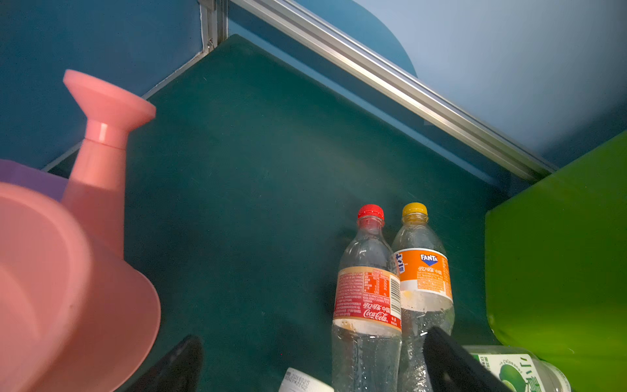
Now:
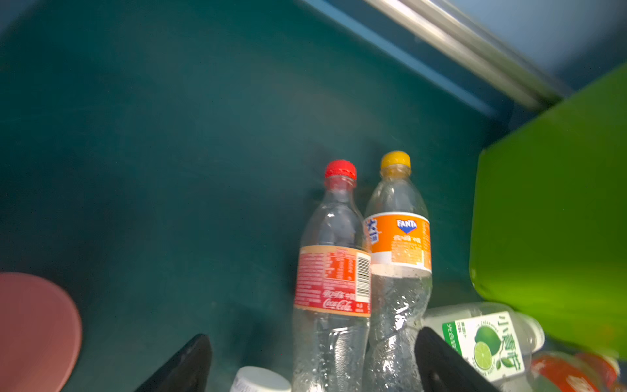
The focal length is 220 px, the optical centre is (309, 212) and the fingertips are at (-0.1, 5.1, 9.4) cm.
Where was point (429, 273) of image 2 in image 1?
[451, 302]
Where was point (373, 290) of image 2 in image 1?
[403, 313]
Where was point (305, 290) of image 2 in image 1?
[346, 303]
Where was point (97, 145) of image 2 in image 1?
[189, 179]
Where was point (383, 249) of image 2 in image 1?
[409, 277]
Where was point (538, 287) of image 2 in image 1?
[554, 331]
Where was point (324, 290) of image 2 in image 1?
[364, 302]
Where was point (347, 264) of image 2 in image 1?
[382, 283]
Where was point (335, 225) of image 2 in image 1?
[370, 252]
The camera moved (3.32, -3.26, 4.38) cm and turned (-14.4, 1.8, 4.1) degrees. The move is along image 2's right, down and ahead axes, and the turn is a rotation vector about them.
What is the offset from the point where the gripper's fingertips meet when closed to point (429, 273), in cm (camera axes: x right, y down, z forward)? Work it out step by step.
Same point in image 1: (451, 302)
Lens distortion: small
Without the rotation = (451, 302) rotated by (14.4, -1.8, -4.1) degrees = (437, 232)
Disparity in y = 232 - 273 = -41 px
Pixels from centre = 232 - 212 = 20 px
Depth = (focal length * move down - pixels from centre * move ahead) / disparity = (220 * (-3.26) - 20 * 4.38) / (-41) = (-717.2 - 87.6) / (-41) = -804.8 / (-41) = 19.6 cm
Right of the camera ≈ 10.7 cm
Down from the camera ≈ 5.0 cm
Offset = (right, down, depth) - fingertips = (10.7, 5.0, 19.6) - (-0.1, 5.1, 9.4) = (10.8, -0.1, 10.2) cm
Between the fingers? no
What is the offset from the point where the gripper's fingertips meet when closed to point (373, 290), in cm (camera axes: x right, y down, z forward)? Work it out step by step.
Same point in image 1: (403, 313)
Lens distortion: small
Without the rotation = (403, 313) rotated by (14.4, -1.8, -4.1) degrees = (393, 245)
Disparity in y = 245 - 290 = -45 px
Pixels from centre = 245 - 212 = 33 px
Depth = (focal length * move down - pixels from centre * move ahead) / disparity = (220 * (-3.26) - 33 * 4.38) / (-45) = (-717.2 - 144.54) / (-45) = -861.74 / (-45) = 19.1 cm
Right of the camera ≈ 5.6 cm
Down from the camera ≈ 6.3 cm
Offset = (right, down, depth) - fingertips = (5.6, 6.3, 19.1) - (-0.1, 5.1, 9.4) = (5.7, 1.2, 9.7) cm
Between the fingers? no
